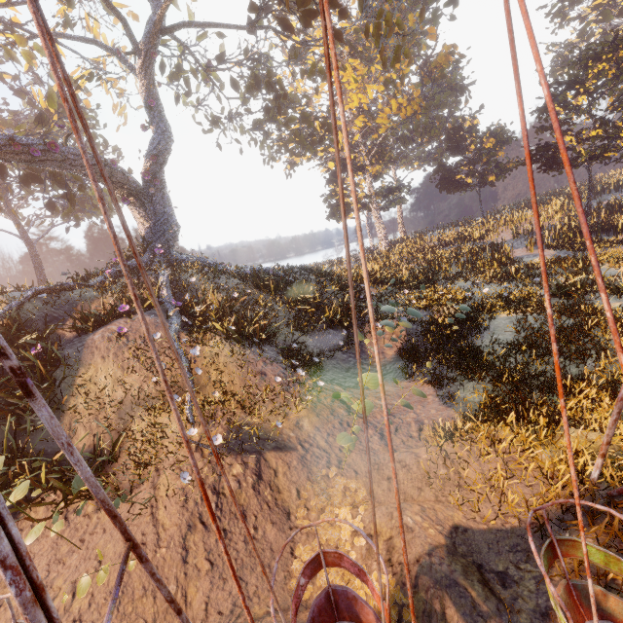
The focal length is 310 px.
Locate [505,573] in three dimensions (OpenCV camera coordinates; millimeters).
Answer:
(2650, 3579, 4250)

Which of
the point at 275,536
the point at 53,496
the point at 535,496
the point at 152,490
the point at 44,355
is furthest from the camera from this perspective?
the point at 44,355

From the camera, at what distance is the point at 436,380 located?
9672 millimetres

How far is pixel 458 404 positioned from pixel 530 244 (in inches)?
725

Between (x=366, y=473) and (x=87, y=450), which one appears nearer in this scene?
(x=366, y=473)

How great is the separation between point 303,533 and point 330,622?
2326 millimetres

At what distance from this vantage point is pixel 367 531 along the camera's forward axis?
533 centimetres

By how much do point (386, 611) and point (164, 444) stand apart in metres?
5.34

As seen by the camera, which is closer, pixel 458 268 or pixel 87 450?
pixel 87 450

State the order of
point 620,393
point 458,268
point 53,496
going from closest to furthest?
1. point 620,393
2. point 53,496
3. point 458,268

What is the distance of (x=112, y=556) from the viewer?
5445 millimetres

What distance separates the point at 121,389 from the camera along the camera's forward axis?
8.47 meters

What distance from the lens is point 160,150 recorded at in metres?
15.1

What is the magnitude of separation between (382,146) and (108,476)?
40.7 m

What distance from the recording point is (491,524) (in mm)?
4859

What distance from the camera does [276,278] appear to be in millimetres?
14133

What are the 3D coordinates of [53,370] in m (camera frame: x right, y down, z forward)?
(-7.20, 1.64, 8.68)

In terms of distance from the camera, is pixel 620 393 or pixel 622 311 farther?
pixel 622 311

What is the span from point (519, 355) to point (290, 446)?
24.7 ft

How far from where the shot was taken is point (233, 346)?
934 centimetres

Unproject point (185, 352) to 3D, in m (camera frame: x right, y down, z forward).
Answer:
(-3.43, 1.13, 8.48)

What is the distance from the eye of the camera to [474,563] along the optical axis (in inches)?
170

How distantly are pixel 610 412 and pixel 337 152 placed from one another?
8.18 meters
